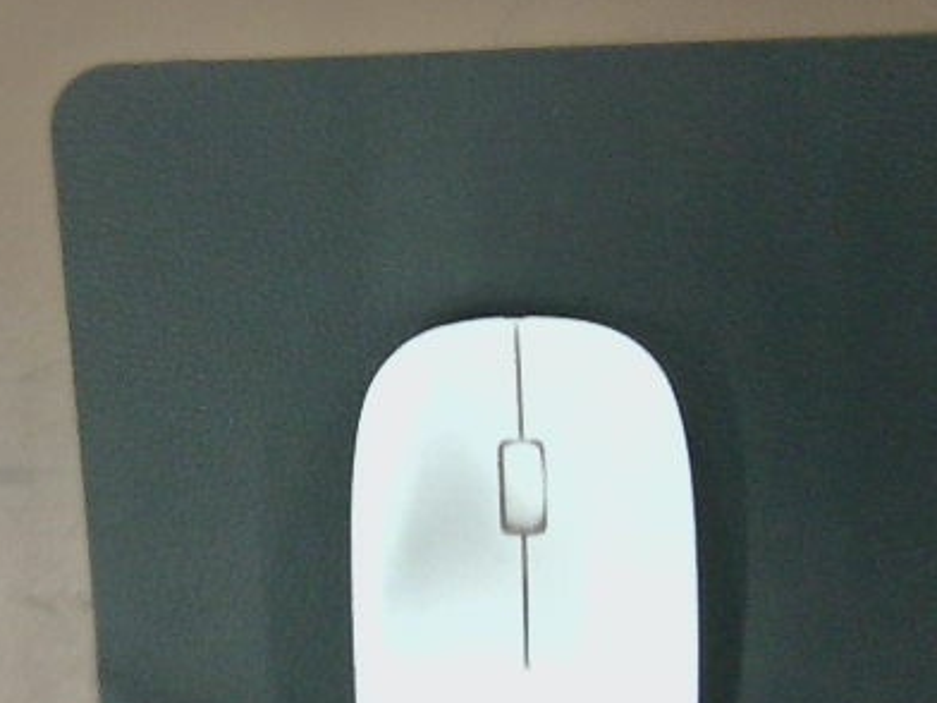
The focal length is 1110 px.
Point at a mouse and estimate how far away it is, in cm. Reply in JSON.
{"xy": [524, 517], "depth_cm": 18.2}
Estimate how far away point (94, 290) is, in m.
0.20
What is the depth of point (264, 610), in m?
0.21
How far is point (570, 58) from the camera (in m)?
0.19
